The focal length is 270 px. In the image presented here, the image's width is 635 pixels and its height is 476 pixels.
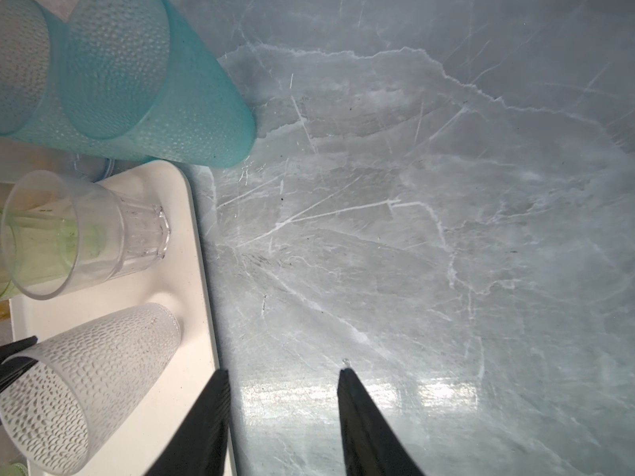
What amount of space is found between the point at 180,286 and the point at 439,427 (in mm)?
234

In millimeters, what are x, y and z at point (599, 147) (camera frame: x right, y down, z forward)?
(170, -52, 183)

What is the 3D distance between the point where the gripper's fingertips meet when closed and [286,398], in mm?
153

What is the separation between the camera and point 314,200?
0.717 feet

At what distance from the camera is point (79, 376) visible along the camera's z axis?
14.7 cm

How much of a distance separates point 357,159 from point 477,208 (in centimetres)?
8.8

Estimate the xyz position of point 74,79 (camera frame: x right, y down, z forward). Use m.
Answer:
(-0.133, -0.081, 0.130)

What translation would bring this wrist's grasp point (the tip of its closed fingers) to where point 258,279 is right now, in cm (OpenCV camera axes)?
(-4.1, -1.4, 13.5)

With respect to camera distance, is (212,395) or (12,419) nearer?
(212,395)

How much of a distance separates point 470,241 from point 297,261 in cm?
12.6

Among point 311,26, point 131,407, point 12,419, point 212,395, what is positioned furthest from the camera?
point 311,26

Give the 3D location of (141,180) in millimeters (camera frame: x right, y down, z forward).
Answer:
(-178, -54, 249)

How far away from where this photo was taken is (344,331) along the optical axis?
216 millimetres

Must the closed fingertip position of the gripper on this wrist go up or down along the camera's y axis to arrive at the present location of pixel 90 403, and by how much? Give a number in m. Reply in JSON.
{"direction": "down", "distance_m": 0.044}

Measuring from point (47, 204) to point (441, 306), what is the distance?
306 mm

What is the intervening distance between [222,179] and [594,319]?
0.910ft

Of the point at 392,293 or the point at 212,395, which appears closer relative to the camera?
the point at 212,395

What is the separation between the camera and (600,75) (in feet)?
0.596

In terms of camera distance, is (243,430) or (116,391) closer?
(116,391)

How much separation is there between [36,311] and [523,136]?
1.646ft

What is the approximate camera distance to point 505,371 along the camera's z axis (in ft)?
0.639

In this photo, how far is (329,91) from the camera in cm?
21.5

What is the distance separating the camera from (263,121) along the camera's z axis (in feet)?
0.745

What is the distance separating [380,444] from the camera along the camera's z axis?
2.60 inches

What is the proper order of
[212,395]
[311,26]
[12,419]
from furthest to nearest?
[311,26], [12,419], [212,395]

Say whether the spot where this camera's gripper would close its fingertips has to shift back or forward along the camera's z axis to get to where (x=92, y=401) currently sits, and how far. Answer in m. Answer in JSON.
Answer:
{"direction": "forward", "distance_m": 0.052}

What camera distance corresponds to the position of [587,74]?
0.183 metres
